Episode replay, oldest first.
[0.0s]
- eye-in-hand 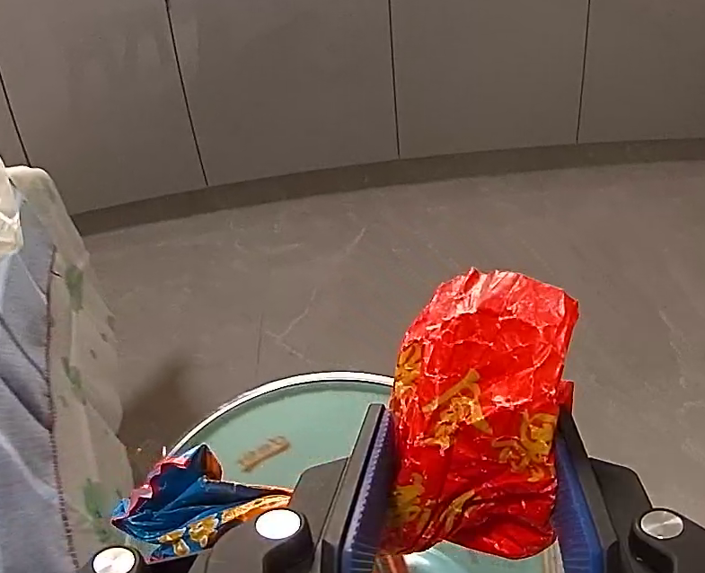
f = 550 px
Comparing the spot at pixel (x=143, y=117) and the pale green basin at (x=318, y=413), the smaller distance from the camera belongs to the pale green basin at (x=318, y=413).
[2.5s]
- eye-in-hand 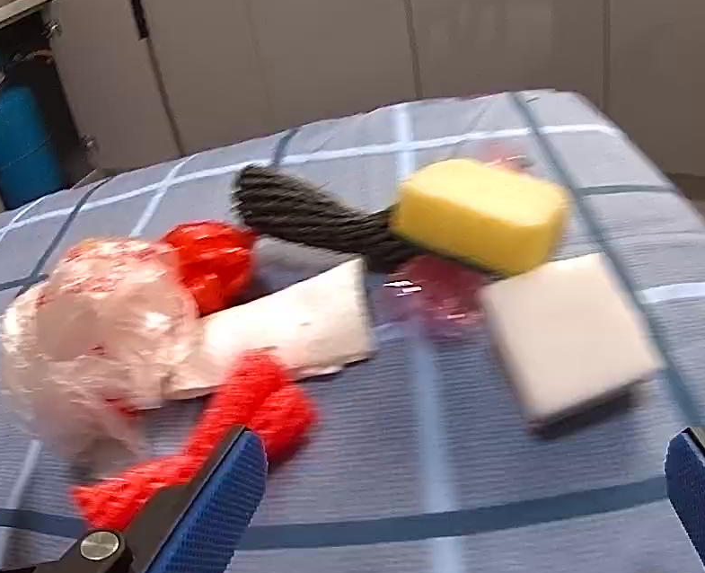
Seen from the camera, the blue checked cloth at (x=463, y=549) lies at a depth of 17.3 cm.
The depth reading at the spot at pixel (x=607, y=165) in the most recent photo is 34.8 cm.
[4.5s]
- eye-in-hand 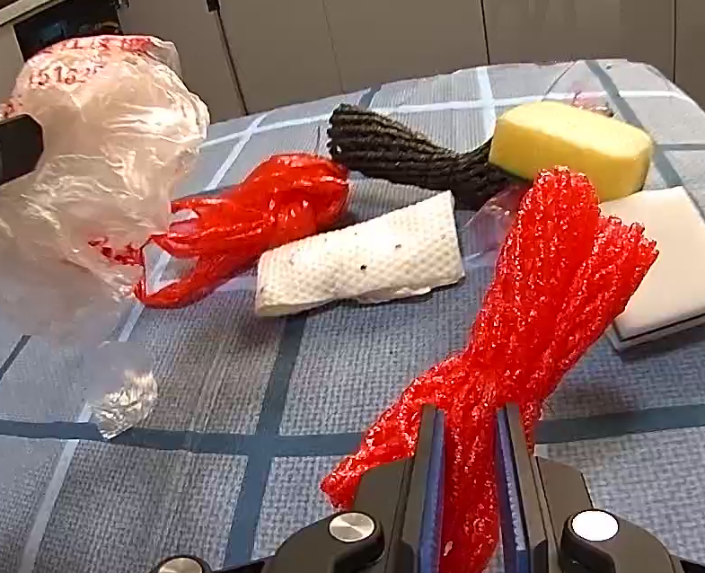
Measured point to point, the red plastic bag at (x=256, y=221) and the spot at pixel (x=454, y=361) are 19.1 cm apart.
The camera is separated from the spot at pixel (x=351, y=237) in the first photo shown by 111.3 cm.
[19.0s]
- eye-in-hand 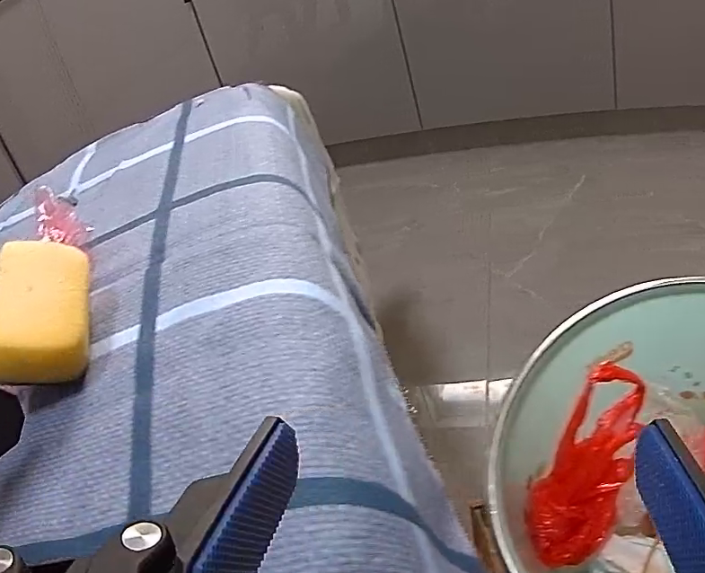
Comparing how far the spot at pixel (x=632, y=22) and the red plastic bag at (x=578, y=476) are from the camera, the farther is the spot at pixel (x=632, y=22).
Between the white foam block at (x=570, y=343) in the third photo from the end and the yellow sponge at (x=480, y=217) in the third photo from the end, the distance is 6.4 cm.
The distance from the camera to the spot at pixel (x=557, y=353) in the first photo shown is 9.8 cm.
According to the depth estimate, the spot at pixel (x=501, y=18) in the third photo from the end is 103.0 cm from the camera.
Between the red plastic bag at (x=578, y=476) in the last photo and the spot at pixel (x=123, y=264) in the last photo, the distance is 28.1 cm.
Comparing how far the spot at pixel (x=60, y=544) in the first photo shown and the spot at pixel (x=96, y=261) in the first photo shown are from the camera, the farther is the spot at pixel (x=96, y=261) in the first photo shown.
